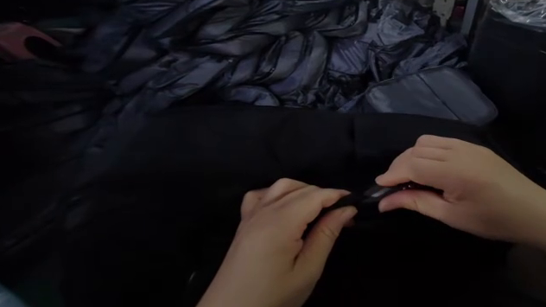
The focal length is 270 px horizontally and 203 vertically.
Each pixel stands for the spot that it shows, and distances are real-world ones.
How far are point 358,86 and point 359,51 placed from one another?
9.37 inches

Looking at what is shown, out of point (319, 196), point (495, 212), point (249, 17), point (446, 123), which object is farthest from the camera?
point (249, 17)

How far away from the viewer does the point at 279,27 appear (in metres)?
1.135

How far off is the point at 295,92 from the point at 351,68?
0.909ft

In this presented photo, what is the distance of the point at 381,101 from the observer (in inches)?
29.44

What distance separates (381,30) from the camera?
101.3 cm

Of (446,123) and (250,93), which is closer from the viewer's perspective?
(446,123)

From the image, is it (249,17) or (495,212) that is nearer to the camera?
(495,212)

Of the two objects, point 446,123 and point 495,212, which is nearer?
point 495,212

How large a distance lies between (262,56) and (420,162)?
1.144 metres

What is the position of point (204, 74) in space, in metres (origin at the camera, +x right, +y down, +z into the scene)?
(-0.286, -0.433, 1.247)

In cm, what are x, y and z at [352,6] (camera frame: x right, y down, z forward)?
(30.9, -87.4, 106.3)

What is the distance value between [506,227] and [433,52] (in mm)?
1074

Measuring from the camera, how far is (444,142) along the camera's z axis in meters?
0.192

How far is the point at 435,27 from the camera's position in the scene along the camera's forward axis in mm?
1008

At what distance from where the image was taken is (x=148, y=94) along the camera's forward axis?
4.359ft

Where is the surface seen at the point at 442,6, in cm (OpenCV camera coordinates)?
(73.0, -87.5, 94.3)

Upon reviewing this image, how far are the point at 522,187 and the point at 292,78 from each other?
1.103m

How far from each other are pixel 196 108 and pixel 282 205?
112.5 cm

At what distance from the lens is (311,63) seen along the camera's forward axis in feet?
3.745

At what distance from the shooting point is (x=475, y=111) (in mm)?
766

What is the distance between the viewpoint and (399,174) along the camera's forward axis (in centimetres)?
19.7

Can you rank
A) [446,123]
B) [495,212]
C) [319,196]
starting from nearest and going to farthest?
[495,212] → [319,196] → [446,123]
